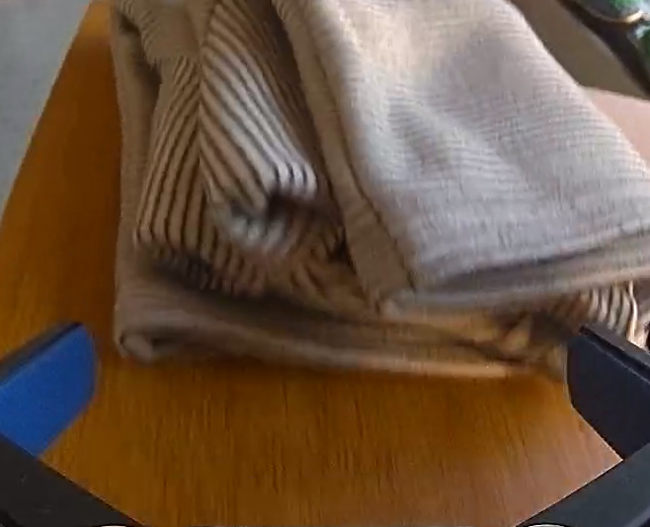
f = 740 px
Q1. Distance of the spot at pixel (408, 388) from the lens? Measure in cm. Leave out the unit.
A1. 23.8

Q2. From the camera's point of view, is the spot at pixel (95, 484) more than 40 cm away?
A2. No

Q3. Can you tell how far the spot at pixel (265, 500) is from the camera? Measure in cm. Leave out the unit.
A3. 19.5

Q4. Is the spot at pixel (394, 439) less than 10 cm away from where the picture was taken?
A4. No

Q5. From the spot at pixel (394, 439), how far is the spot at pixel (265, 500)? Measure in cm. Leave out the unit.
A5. 4.7

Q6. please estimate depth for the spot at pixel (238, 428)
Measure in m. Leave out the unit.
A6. 0.211

